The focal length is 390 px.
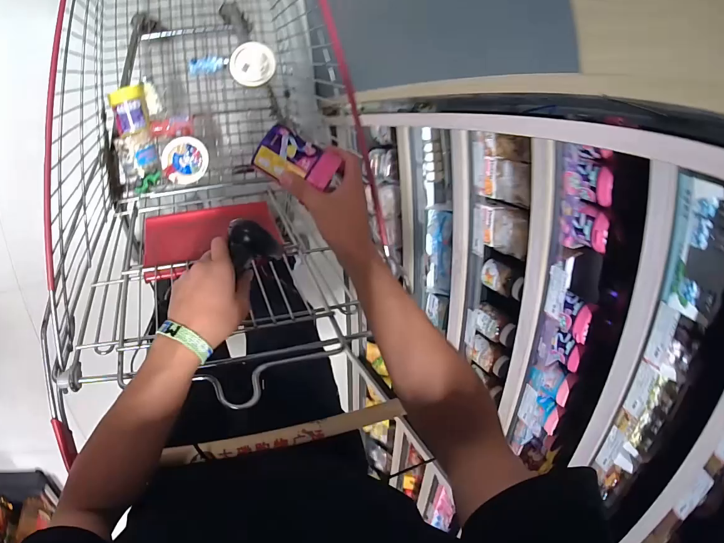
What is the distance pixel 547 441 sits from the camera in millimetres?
744

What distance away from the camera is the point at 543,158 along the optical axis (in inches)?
22.22

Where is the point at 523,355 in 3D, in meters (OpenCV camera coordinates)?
(0.323, 0.161, 0.702)

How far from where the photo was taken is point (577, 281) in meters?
0.675

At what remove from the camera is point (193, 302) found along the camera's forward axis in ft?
1.238

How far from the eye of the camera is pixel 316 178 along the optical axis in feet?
1.459

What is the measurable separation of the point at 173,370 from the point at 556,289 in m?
0.614

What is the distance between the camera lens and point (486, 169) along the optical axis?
738 millimetres

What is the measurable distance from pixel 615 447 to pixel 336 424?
1.691ft

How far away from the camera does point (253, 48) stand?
0.681 metres

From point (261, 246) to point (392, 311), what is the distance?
0.185 metres

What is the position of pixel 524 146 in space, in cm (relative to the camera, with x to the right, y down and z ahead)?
(31.9, -22.8, 66.4)

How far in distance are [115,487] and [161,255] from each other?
0.359 m

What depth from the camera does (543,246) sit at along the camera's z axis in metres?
0.618

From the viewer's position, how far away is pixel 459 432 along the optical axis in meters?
0.354

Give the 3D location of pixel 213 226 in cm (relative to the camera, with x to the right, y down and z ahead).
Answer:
(-24.4, -7.5, 60.5)

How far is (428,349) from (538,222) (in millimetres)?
362
